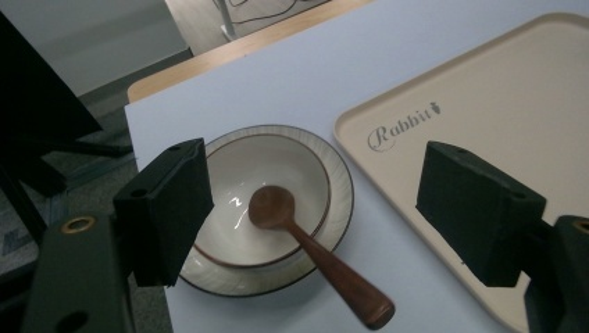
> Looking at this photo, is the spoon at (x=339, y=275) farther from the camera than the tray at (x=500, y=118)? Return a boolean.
False
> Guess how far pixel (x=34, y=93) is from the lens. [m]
1.058 meters
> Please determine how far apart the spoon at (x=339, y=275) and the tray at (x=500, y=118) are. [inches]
11.2 inches
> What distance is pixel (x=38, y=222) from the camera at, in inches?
43.4 inches
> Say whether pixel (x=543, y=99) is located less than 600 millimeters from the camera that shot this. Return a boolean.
True
